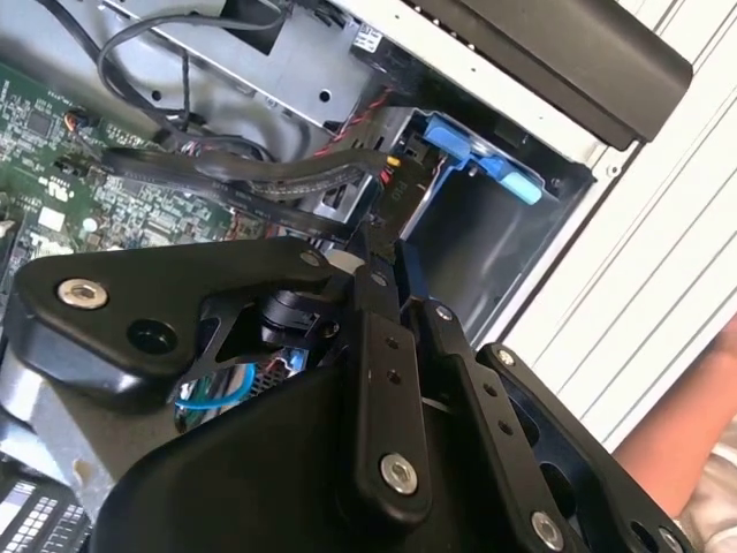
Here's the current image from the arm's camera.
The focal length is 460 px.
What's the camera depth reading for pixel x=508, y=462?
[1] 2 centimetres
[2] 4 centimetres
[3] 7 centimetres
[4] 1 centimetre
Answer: [3] 7 centimetres
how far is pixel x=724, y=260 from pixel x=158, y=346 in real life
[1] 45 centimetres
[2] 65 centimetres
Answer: [1] 45 centimetres
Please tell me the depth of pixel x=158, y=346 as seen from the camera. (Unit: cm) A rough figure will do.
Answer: 7 centimetres.
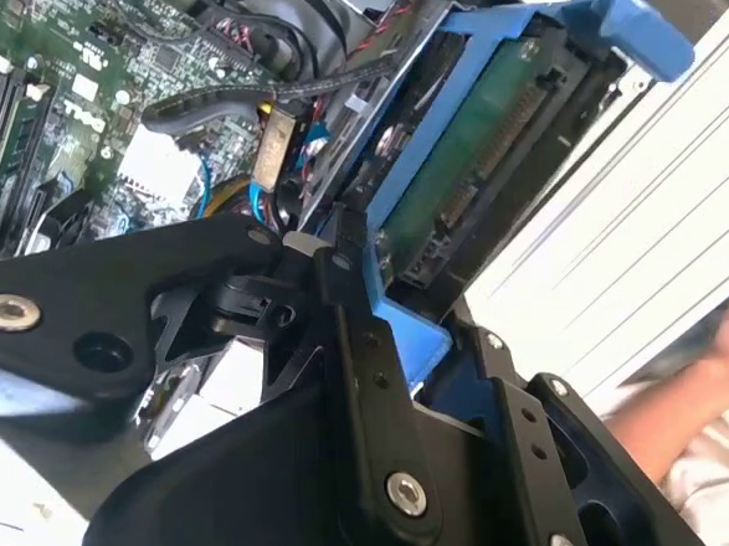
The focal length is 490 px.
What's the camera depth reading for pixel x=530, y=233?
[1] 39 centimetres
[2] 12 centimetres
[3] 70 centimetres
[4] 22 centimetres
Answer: [1] 39 centimetres
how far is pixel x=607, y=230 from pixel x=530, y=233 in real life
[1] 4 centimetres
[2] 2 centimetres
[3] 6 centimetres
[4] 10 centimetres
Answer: [3] 6 centimetres
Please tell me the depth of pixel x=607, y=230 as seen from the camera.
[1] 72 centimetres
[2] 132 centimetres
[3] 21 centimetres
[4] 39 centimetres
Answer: [4] 39 centimetres
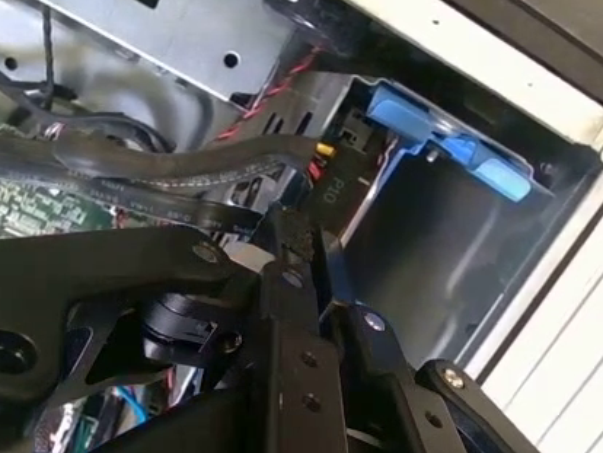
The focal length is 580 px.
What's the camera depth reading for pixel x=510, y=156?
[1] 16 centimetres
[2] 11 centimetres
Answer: [1] 16 centimetres
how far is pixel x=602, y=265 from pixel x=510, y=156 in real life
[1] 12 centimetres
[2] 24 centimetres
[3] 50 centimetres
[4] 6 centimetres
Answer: [2] 24 centimetres
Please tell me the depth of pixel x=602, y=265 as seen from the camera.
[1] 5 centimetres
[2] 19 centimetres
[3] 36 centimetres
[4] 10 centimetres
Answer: [3] 36 centimetres
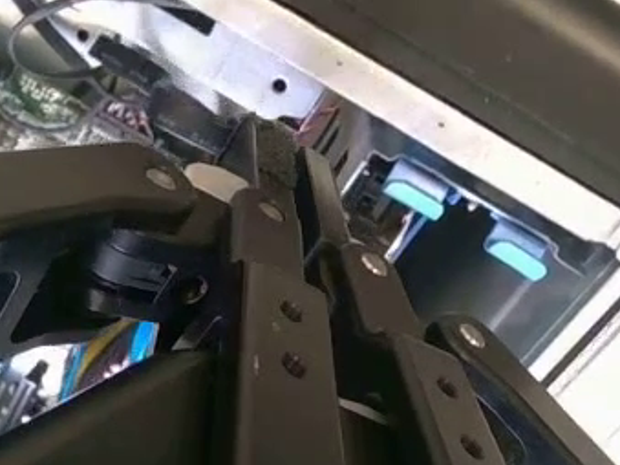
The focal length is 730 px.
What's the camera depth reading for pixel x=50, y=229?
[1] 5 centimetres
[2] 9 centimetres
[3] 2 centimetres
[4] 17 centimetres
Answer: [2] 9 centimetres
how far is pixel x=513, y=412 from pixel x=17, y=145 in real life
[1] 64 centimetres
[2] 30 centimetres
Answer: [2] 30 centimetres
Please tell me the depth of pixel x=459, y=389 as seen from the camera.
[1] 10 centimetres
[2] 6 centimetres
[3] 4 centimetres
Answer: [1] 10 centimetres
